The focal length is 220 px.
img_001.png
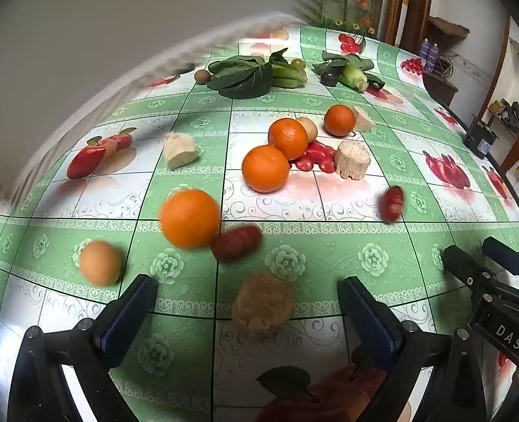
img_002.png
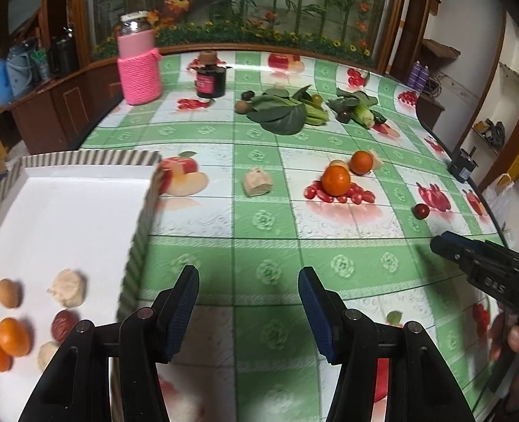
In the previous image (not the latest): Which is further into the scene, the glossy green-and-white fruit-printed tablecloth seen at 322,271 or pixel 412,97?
pixel 412,97
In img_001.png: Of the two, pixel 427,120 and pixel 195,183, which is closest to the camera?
pixel 195,183
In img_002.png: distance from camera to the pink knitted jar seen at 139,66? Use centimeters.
about 28.3 cm
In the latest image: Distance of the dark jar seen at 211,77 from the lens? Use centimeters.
about 33.9 cm
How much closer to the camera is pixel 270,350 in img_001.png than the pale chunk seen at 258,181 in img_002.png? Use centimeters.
11.5 cm
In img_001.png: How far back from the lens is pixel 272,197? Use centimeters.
about 15.0 cm
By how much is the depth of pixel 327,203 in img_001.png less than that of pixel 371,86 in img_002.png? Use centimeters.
33.6 cm
